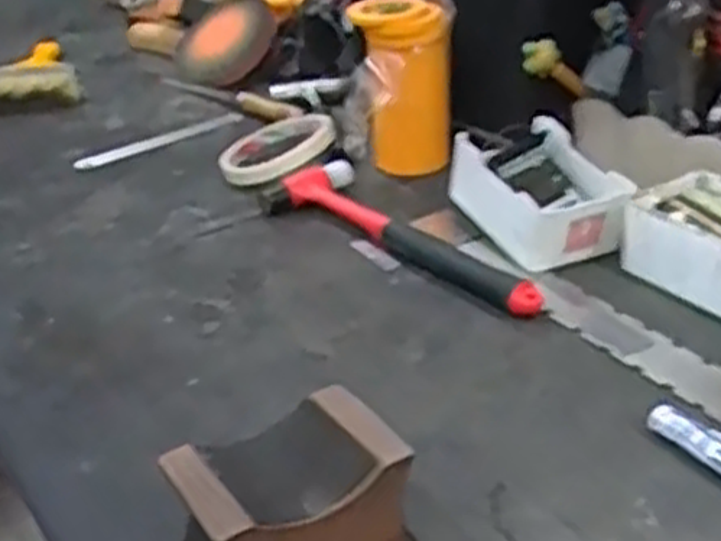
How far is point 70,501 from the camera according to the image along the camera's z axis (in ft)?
1.672

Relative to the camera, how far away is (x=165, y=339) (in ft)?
2.051

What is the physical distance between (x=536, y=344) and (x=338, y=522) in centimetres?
22.2

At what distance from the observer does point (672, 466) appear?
50.1 cm

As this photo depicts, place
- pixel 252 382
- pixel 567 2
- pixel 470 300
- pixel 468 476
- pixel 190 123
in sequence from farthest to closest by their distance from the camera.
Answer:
pixel 190 123, pixel 567 2, pixel 470 300, pixel 252 382, pixel 468 476

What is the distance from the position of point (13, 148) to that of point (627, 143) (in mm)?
544

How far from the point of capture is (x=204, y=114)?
979mm

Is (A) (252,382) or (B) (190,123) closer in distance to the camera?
(A) (252,382)

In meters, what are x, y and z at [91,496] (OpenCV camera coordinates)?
(-0.136, 0.115, 0.514)

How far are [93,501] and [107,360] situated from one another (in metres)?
0.128

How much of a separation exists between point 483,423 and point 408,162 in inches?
12.37

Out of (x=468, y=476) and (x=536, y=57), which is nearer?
(x=468, y=476)

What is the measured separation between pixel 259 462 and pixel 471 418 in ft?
0.488

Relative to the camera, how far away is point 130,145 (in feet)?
2.980

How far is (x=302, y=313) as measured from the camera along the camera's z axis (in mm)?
646

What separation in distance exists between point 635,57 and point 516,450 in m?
0.326

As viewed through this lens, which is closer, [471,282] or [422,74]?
[471,282]

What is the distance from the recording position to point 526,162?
69.9 cm

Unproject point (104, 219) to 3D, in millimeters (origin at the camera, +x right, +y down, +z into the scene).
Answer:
(-196, -39, 777)

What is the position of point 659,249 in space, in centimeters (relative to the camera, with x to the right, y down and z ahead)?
(18.3, -1.3, 63.7)

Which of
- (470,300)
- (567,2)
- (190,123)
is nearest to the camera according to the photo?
(470,300)

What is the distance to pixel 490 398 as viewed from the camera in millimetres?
564

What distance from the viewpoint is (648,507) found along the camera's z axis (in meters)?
0.481
